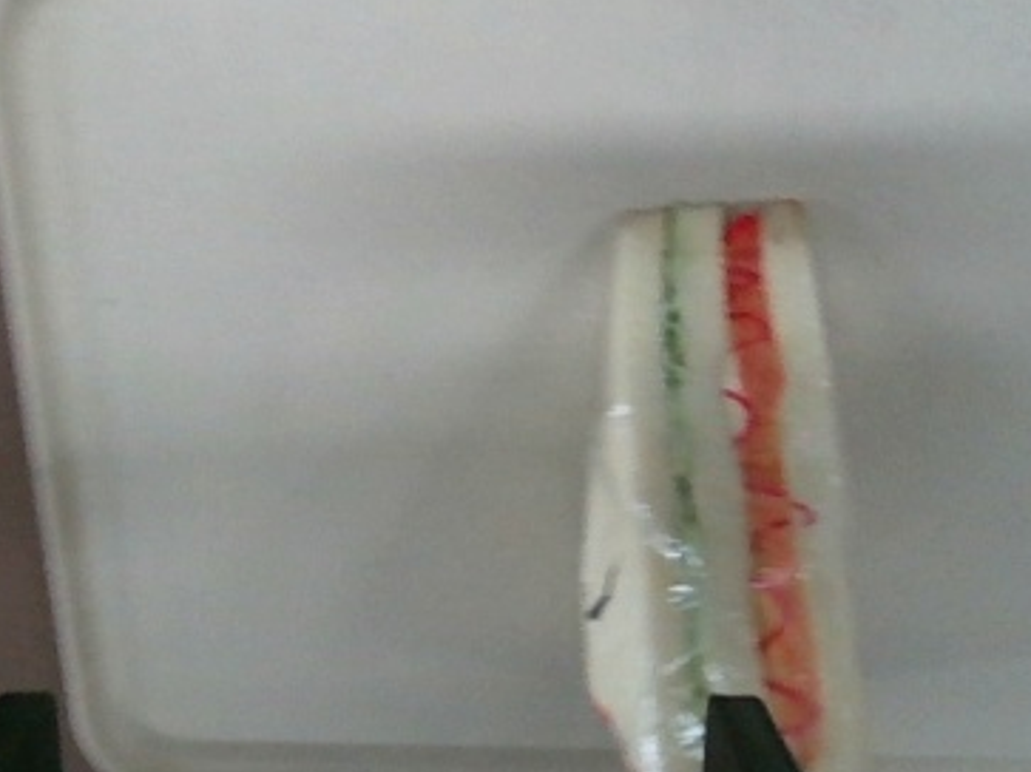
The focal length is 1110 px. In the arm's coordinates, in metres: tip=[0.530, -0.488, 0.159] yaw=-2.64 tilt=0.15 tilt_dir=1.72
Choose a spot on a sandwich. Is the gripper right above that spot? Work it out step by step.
Sandwich: pixel (722, 515)
Where the gripper would land: (456, 371)
Offset right in the picture ≈ 0.066 m
Offset up in the picture ≈ -0.013 m
Picture right, in the arm's axes = (cos(yaw), sin(yaw)) = (cos(-2.64), sin(-2.64)) = (-0.877, -0.481)
Picture up, in the arm's axes = (-sin(yaw), cos(yaw)) = (0.481, -0.877)
Move = offset right × picture right + offset up × picture up = 0.066 × (-0.877, -0.481) + (-0.013) × (0.481, -0.877) = (-0.064, -0.020) m
Target = tip + move = (0.530, -0.488) + (-0.064, -0.020) = (0.466, -0.508) m
Length of the move = √((-0.064)² + (-0.020)²) = 0.067 m
Lined up (within 0.02 m)? 0.067 ≥ 0.02, so no
